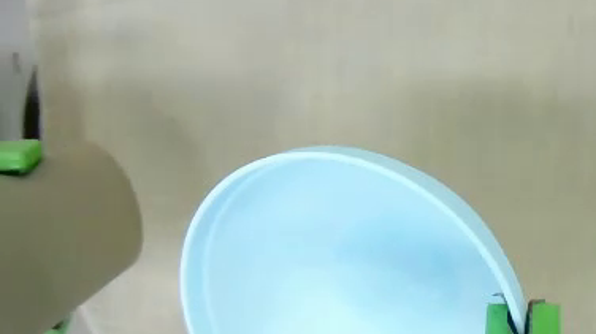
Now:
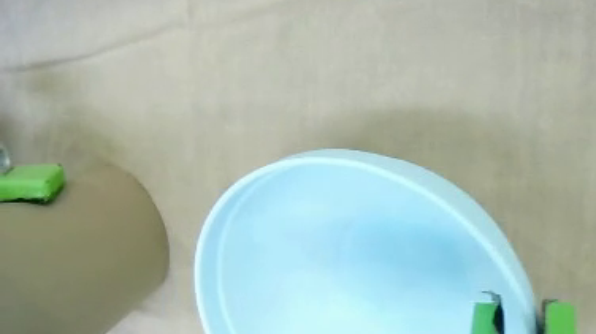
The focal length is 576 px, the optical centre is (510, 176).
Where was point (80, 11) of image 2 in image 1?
out of view
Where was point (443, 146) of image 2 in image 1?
[505, 60]
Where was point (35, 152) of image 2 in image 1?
[118, 78]
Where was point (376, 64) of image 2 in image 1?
out of view
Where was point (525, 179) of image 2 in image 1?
[570, 88]
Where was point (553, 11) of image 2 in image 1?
out of view
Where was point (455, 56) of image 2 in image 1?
out of view
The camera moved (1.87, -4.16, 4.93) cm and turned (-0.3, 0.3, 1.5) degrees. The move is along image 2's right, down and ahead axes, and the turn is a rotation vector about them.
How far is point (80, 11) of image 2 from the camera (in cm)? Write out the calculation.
Match in image 1: out of view, so can't triangulate
Depth by eye ≈ 20.2 cm
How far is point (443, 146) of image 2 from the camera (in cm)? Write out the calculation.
Match in image 1: (505, 60)
Lens distortion: small
With the camera's turn undone = (505, 60) rotated by (0.3, -0.3, -1.5) degrees = (499, 57)
Shift in y = 57 − 146 = -89 px
Pixels from centre = 57 − 176 = -119 px
Depth = (focal length × move down − pixels from centre × move ahead) ÷ shift = (576 × (-4.16) − (-119) × 4.93) ÷ (-89) = (-2396.16 − (-586.67)) ÷ (-89) = -1809.49 ÷ (-89) = 20.3 cm
